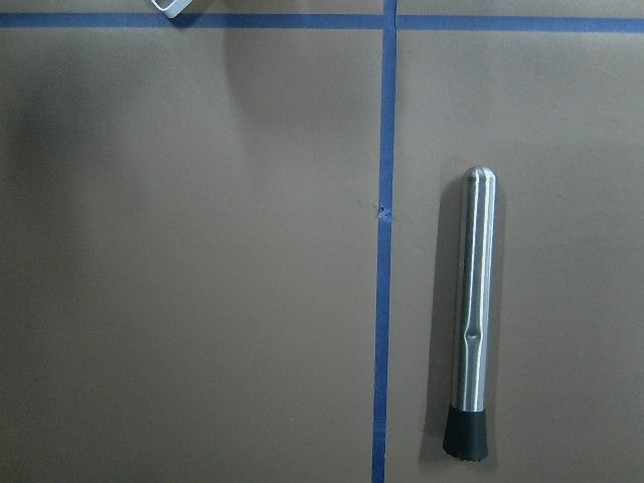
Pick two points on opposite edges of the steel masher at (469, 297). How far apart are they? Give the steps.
Actual span: about 21.0 cm
Edge pixels: (464, 460), (474, 168)
Span in pixels = sqrt((474 - 464)^2 + (460 - 168)^2) = 292 px
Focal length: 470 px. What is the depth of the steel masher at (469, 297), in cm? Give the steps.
Distance = focal length * actual span / span in pixels = 470 * 21.0 / 292 = 33.8 cm
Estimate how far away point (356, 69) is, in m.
0.33
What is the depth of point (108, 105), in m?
0.33
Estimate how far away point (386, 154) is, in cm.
33.7
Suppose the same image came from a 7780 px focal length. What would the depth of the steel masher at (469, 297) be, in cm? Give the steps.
Distance = focal length * actual span / span in pixels = 7780 * 21.0 / 292 = 559.5 cm
